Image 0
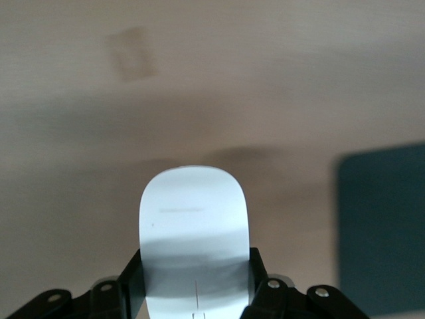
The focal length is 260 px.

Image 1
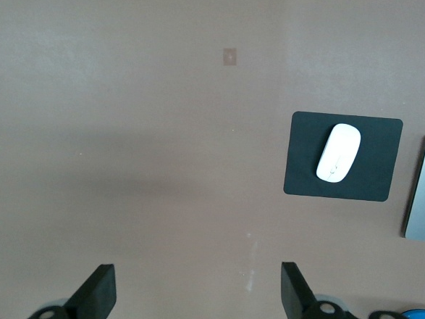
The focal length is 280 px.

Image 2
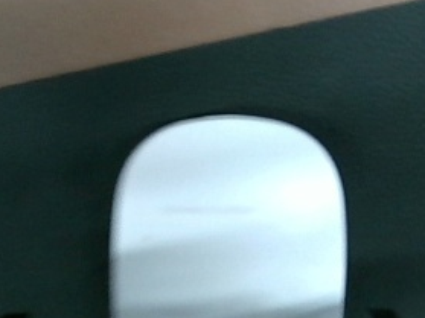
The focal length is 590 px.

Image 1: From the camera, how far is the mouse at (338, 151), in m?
0.508
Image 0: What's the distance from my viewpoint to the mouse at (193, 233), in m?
0.138
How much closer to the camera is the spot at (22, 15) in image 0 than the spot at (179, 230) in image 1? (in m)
0.435
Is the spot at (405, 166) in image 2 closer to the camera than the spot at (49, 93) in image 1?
Yes
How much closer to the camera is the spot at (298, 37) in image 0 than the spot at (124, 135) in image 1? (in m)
0.391
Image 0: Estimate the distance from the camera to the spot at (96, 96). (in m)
0.164
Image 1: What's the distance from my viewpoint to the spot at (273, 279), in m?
0.598
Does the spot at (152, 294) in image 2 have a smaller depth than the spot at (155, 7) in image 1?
Yes
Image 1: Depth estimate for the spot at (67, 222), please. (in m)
0.595
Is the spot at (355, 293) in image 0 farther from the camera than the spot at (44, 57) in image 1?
No
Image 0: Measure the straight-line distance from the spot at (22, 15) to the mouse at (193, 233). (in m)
0.160
